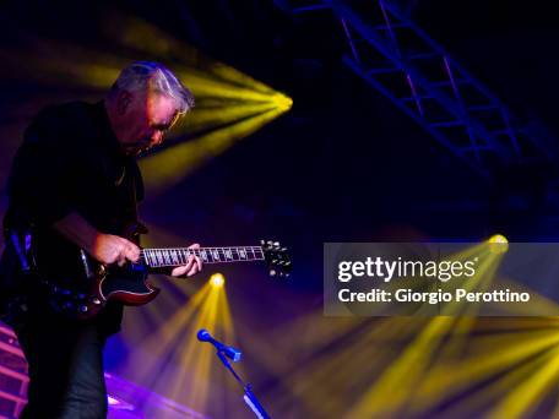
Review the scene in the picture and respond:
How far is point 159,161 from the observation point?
28.3 feet

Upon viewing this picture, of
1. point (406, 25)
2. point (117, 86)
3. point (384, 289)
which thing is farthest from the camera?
point (384, 289)

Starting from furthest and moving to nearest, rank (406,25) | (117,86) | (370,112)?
(370,112), (406,25), (117,86)

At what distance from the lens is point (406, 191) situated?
362 inches

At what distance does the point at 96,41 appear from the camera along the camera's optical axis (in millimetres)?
7047

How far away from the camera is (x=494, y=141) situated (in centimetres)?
737

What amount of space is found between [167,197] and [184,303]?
162 cm

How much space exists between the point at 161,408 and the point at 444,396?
11.4 feet

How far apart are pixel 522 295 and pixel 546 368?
93 cm

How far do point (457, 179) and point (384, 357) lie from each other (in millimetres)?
2518

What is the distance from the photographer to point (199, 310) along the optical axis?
1026cm

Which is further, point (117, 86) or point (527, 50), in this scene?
point (527, 50)

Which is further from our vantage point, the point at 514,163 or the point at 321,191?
the point at 321,191

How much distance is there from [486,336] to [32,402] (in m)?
8.03

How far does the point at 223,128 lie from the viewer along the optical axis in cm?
826

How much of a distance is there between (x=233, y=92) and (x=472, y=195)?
316 cm

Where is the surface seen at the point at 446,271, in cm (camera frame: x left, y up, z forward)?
(-193, -71, 909)

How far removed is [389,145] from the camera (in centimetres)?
841

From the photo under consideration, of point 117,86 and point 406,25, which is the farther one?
point 406,25

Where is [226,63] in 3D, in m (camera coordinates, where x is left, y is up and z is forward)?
(0.50, 1.36, 7.26)

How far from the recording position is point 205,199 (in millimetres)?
9384

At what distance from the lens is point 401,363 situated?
32.1 feet

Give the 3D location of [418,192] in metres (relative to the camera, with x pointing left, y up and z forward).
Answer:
(-1.63, 0.19, 9.20)
